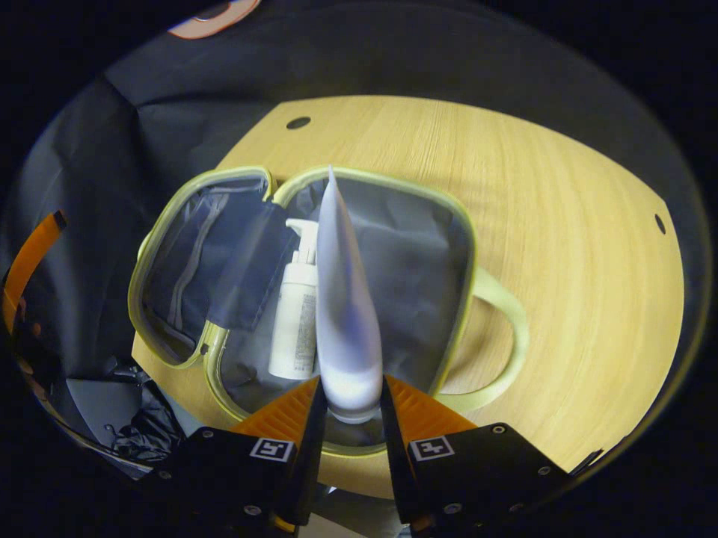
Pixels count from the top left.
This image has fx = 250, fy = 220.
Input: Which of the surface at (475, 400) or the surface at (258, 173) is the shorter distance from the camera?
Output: Looks like the surface at (475, 400).
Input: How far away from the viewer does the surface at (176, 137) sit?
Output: It's about 0.478 m away.
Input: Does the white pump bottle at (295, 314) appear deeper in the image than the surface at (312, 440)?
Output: yes
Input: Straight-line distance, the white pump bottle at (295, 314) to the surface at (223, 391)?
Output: roughly 0.121 m
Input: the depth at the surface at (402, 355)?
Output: About 0.213 m.
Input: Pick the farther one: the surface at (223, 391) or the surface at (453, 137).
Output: That's the surface at (453, 137).
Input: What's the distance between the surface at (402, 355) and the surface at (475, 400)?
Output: It's about 0.087 m.
